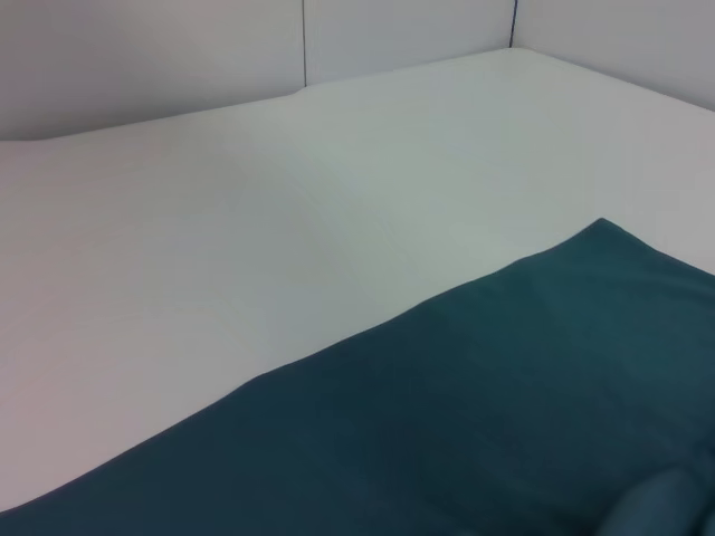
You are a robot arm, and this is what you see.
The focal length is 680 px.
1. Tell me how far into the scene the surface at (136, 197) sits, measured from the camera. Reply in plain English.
62.9cm.
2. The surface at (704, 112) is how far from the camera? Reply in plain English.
Looks like 83.4cm.
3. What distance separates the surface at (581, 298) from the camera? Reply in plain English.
Approximately 49.6cm.
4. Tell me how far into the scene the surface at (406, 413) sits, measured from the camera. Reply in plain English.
About 39.8cm.
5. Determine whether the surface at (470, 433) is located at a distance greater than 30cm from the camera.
yes
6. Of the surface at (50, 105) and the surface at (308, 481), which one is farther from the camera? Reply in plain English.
The surface at (50, 105), it's more distant.
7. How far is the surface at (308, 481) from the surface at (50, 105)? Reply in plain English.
I get 56.8cm.
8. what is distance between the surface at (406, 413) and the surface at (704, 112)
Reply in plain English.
About 65.1cm apart.
